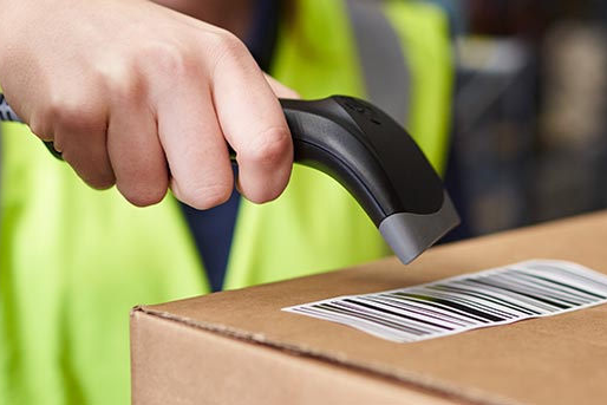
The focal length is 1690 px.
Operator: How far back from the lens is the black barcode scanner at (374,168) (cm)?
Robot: 60.4 cm.
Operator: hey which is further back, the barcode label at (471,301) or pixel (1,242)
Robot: Pixel (1,242).
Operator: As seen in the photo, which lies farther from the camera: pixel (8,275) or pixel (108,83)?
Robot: Pixel (8,275).
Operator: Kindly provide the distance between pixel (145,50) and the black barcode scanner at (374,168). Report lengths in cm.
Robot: 9.0 cm.
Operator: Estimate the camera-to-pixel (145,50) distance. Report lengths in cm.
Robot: 57.3 cm.
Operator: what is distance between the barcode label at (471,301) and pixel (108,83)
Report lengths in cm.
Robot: 15.0 cm.
